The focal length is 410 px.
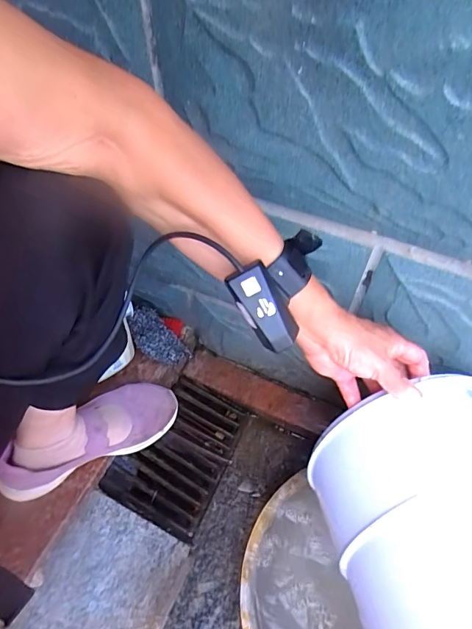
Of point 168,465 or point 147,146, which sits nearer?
point 147,146

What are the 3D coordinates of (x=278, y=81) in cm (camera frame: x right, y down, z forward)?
(3.4, -18.5, 32.5)

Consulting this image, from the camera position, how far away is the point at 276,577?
517mm

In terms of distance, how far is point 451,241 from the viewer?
14.70 inches

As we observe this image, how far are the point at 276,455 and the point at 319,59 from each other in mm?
592

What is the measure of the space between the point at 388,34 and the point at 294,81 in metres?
0.07

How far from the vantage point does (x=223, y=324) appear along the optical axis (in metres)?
0.66

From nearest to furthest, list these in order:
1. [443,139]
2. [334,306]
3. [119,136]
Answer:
1. [119,136]
2. [443,139]
3. [334,306]

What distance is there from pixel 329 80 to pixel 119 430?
18.77 inches

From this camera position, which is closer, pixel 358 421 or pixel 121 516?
pixel 358 421

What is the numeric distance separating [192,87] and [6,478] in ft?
1.65

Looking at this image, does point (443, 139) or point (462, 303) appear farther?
point (462, 303)

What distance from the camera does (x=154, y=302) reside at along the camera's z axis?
68.9 cm

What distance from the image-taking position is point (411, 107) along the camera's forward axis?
0.984ft

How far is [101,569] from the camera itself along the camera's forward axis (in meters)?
0.56

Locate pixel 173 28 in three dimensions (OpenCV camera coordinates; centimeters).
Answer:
(-5.0, -22.7, 32.5)

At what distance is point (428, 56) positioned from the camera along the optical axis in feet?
0.91

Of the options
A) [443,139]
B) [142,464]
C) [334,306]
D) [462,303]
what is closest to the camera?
[443,139]

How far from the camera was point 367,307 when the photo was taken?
18.70 inches

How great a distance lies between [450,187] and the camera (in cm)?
33.3

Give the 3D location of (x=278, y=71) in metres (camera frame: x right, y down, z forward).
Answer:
(0.033, -0.189, 0.319)

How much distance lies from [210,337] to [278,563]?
1.159ft

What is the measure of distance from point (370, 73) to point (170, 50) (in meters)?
0.16
